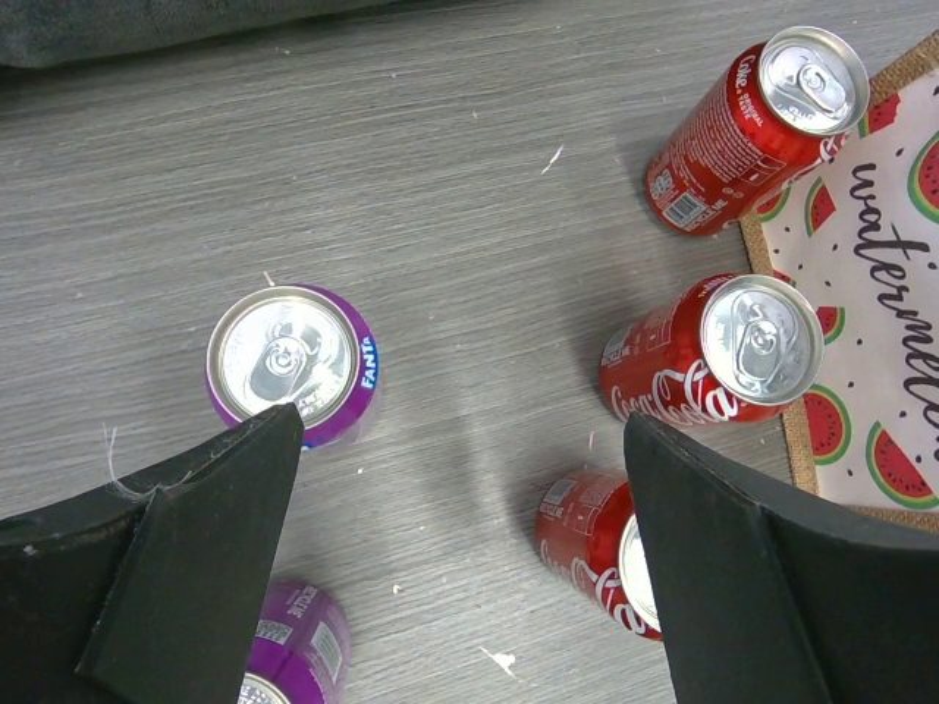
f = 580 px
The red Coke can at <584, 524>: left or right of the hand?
Right
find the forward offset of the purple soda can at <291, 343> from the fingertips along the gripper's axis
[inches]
Approx. 2.0 in
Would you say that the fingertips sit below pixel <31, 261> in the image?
Yes
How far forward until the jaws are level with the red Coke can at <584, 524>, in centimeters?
Approx. 1.3 cm
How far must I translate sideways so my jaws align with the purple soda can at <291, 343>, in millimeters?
Left by 62 mm
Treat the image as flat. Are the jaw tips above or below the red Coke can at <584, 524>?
Above
